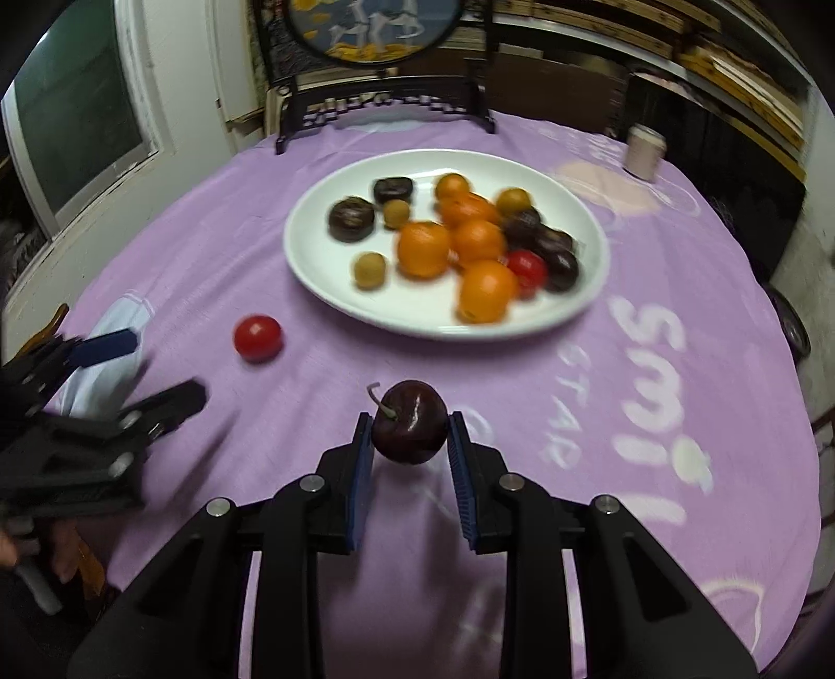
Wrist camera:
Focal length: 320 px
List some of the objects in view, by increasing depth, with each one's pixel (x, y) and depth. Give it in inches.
- orange fruit: [487, 288], 7.0 in
- red cherry tomato: [258, 338], 7.1 in
- red cherry tomato: [530, 270], 7.6 in
- orange fruit: [422, 248], 8.0 in
- orange fruit: [475, 240], 8.0 in
- green olive: [369, 269], 8.1 in
- dark brown dried mushroom: [521, 230], 8.4 in
- dark brown dried mushroom: [548, 241], 8.7 in
- orange fruit: [461, 208], 8.9 in
- white plate: [322, 264], 9.1 in
- dark brown dried mushroom: [350, 219], 9.4 in
- orange fruit: [510, 201], 9.4 in
- green olive: [396, 212], 9.8 in
- orange fruit: [450, 185], 9.9 in
- dark brown dried mushroom: [385, 190], 10.4 in
- white cylindrical container: [646, 147], 13.3 in

